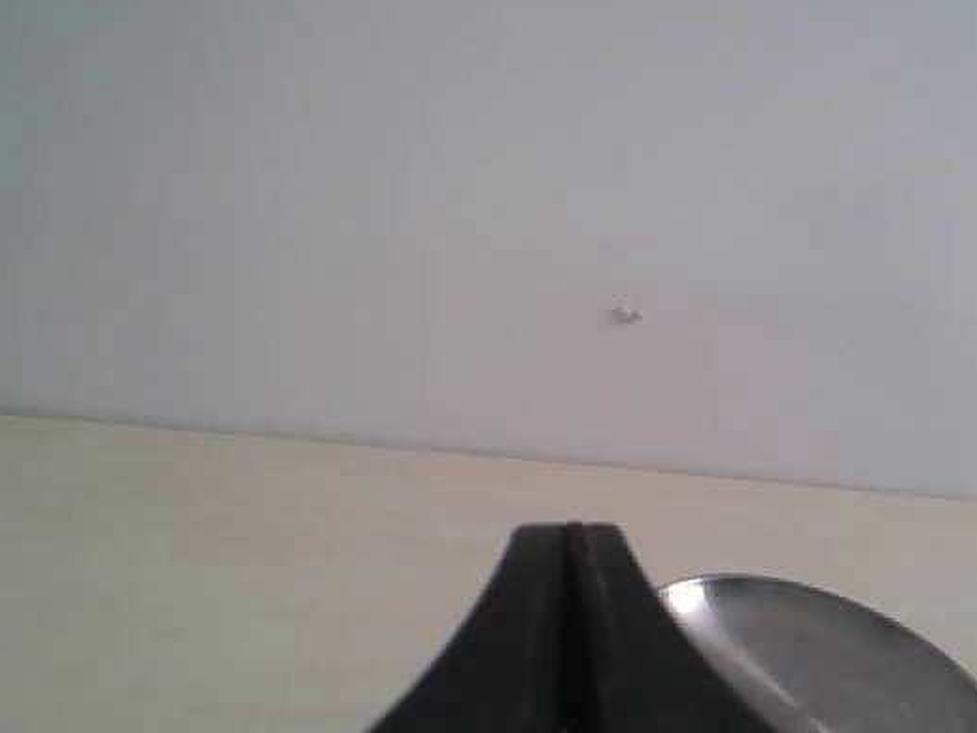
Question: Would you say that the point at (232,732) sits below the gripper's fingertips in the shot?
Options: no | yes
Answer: yes

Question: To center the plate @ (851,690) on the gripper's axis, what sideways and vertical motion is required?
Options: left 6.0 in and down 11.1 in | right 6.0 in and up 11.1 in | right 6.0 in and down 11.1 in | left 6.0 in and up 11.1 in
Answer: right 6.0 in and down 11.1 in

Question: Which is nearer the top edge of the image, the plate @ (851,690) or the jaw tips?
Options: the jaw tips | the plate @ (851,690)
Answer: the jaw tips

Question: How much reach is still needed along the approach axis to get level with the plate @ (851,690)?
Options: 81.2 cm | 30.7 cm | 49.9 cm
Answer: 30.7 cm

